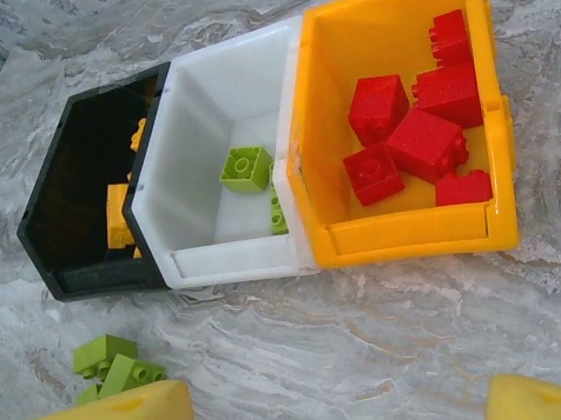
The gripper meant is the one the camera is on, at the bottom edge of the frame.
End effector frame, image vertical: up or down toward the orange container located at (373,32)?
Up

What is the current distance between the fingertips and the white bin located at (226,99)? Use cm.
35.2 cm

Distance the end effector must still advance to draw level with the orange container? Use cm.
28.8 cm

In which direction and by how much should the end effector translate sideways to align with the orange container? Use cm.
2.8 cm right

